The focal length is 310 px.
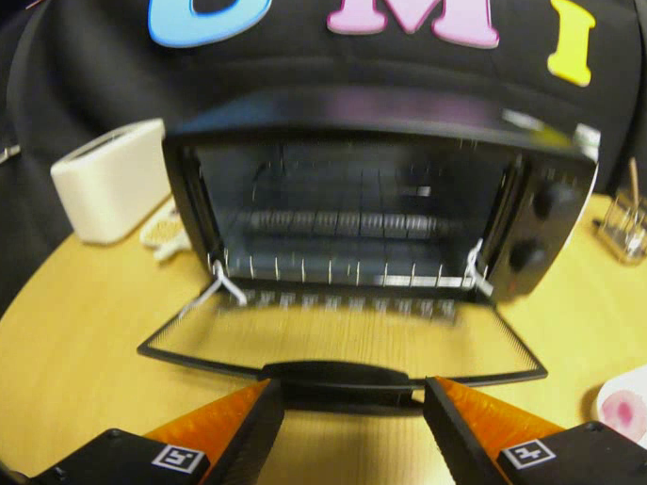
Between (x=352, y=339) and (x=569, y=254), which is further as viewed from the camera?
(x=569, y=254)

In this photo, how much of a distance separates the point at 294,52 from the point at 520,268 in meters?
0.568

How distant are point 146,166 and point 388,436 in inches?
20.60

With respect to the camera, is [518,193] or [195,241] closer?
[518,193]

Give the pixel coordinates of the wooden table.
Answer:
(75, 329)

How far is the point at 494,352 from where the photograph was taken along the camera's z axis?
0.239 meters

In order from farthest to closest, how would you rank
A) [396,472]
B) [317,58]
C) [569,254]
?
[317,58]
[569,254]
[396,472]

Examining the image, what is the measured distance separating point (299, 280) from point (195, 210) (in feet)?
0.385

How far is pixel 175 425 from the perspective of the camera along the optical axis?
0.088m

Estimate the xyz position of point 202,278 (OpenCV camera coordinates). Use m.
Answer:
(-0.145, 0.047, 0.347)

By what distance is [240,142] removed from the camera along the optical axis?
7.69 inches

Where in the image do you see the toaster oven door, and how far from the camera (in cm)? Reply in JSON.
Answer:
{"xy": [343, 347], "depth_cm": 26.1}

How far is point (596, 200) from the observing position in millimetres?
517

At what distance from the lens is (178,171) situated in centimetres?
21.6

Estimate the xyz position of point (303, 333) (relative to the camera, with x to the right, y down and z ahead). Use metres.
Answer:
(-0.020, 0.097, 0.277)

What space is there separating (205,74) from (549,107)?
77.8 cm

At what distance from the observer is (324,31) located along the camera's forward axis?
459mm

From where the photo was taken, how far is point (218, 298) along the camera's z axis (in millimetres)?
323

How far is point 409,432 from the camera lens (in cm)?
18.5
